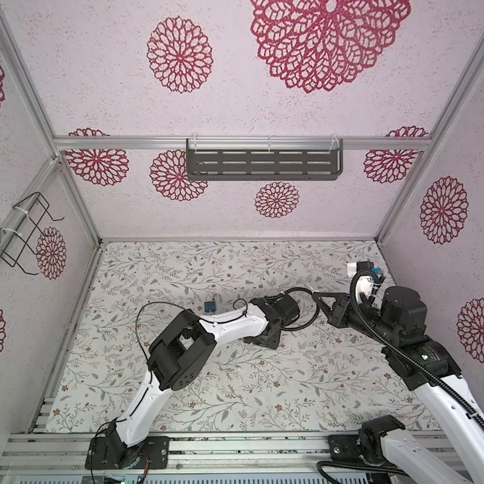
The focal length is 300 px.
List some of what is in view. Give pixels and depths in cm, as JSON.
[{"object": "aluminium base rail", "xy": [235, 454], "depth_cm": 76.7}]
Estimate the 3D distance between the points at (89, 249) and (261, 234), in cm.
72.6
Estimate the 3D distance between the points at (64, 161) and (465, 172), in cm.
121.9
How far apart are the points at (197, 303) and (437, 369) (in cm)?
70.6
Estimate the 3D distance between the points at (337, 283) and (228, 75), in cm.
75.8
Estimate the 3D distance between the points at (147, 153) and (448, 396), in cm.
98.9
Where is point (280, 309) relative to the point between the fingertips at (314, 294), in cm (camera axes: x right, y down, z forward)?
-6.9, 4.4, 5.9
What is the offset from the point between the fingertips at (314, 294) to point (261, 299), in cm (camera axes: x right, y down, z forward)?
-12.2, 1.4, 2.1
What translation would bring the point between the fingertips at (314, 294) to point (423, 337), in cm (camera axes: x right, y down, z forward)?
14.7, 6.4, -16.5
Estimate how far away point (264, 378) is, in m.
0.875
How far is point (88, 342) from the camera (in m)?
0.949
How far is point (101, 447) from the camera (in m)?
0.758
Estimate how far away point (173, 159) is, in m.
1.013
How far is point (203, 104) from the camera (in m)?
0.874
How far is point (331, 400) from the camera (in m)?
0.836
